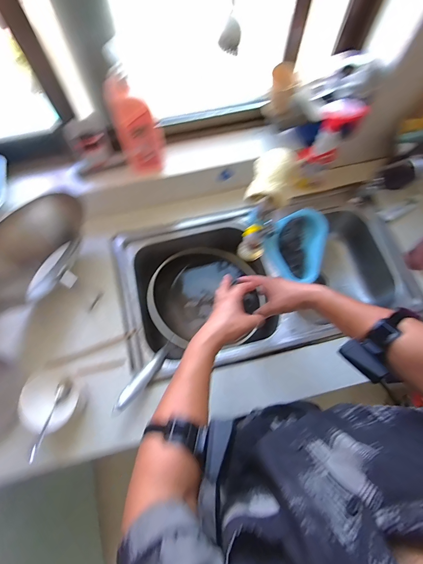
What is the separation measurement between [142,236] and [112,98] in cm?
34.6

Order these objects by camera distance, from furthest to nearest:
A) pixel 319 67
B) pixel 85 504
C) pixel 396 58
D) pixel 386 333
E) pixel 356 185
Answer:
pixel 85 504, pixel 356 185, pixel 319 67, pixel 396 58, pixel 386 333

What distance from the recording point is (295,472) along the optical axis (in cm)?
32.2

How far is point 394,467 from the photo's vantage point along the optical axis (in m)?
0.273

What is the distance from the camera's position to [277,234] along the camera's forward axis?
0.831 metres

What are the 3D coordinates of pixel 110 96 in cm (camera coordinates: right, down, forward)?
(-20.5, -37.6, 61.6)

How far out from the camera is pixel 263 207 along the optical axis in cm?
54.8

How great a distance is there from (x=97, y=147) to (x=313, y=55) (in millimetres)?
599

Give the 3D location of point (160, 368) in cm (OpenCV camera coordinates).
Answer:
(-12.3, 21.0, 73.8)

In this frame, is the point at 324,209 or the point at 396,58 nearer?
the point at 396,58

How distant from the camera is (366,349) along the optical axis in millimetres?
473

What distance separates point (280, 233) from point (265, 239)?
0.043 meters

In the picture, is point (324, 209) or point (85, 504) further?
point (85, 504)

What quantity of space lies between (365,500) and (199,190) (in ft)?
2.521

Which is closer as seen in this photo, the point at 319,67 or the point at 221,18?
the point at 221,18

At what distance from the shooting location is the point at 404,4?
65.5 cm

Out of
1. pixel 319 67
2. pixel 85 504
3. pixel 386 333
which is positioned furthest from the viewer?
pixel 85 504

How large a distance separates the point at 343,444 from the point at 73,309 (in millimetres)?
652

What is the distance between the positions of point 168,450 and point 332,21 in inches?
37.03

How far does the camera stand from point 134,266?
2.737ft

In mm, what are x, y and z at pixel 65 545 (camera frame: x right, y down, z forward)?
(-434, 788, 907)

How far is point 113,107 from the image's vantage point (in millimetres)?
634

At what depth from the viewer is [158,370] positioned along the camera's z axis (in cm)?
73.5
